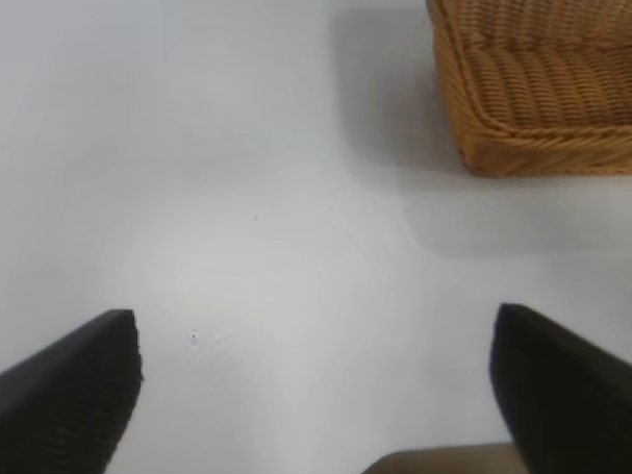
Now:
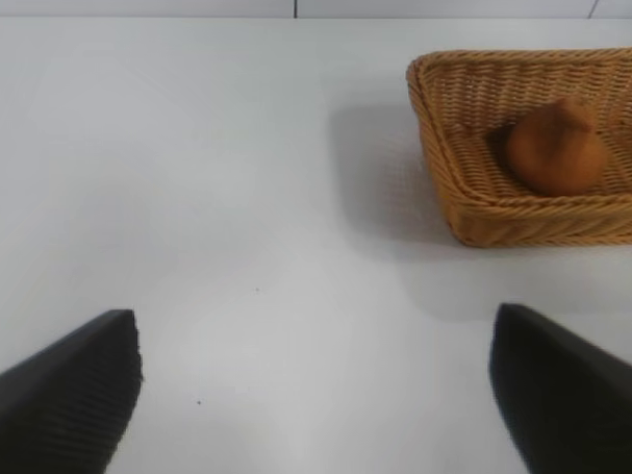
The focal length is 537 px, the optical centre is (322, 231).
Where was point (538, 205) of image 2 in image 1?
[564, 137]
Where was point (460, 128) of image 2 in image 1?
[479, 38]
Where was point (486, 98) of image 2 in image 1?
[511, 2]
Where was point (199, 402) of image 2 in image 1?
[192, 340]
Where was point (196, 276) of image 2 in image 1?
[186, 205]
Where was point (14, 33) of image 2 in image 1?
out of view
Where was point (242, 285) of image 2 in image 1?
[235, 216]
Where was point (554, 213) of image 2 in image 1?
[580, 145]
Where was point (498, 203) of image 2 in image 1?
[519, 134]
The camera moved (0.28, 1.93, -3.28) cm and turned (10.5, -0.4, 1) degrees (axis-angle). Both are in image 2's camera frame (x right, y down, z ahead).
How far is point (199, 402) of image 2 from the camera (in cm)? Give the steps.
In image 1: (192, 340)
Lens distortion: small
Corrected for the turn = (192, 340) rotated by (-10.5, 0.4, -1) degrees = (192, 450)
Shift in y = 450 - 402 = 48 px
Pixels from centre = 450 - 231 = 219 px
Depth = (focal length × move down - pixels from centre × move ahead) / shift = (537 × 1.93 - 219 × (-3.28)) / 48 = (1036.41 - (-718.32)) / 48 = 1754.73 / 48 = 36.6 cm
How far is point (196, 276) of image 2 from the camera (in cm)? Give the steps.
In image 1: (186, 205)
Lens distortion: small
Corrected for the turn = (186, 205) rotated by (-10.5, 0.4, -1) degrees = (189, 306)
Shift in y = 306 - 276 = 30 px
Pixels from centre = 306 - 231 = 75 px
Depth = (focal length × move down - pixels from centre × move ahead) / shift = (537 × 1.93 - 75 × (-3.28)) / 30 = (1036.41 - (-246)) / 30 = 1282.41 / 30 = 42.7 cm
